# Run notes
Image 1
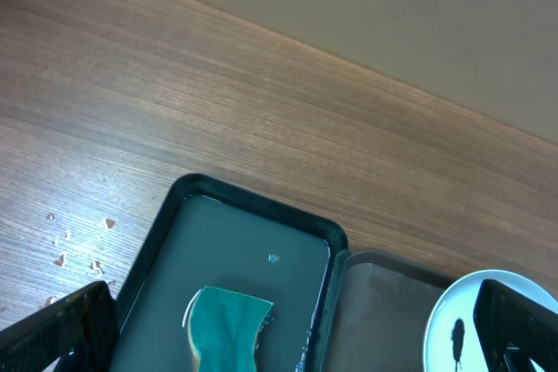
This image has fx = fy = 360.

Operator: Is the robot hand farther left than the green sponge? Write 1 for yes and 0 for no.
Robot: 0
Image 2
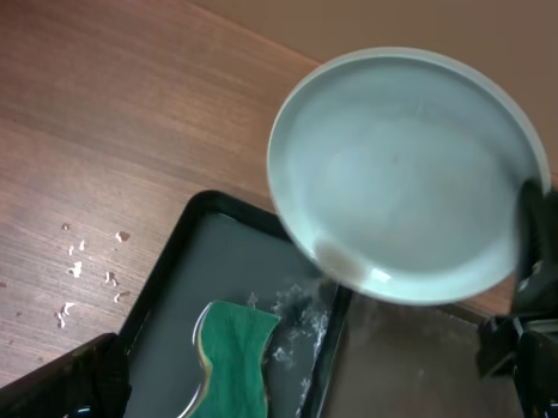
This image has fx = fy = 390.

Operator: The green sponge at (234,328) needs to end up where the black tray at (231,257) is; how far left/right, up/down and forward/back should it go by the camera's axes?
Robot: Left: 0.01m, then up: 0.06m, then forward: 0.05m.
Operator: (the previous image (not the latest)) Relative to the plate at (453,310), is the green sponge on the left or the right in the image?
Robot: Left.
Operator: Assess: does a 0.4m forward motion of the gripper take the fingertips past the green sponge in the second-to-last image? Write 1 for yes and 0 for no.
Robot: 1
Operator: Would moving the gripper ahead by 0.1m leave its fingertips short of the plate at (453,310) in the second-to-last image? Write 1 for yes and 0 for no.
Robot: 1
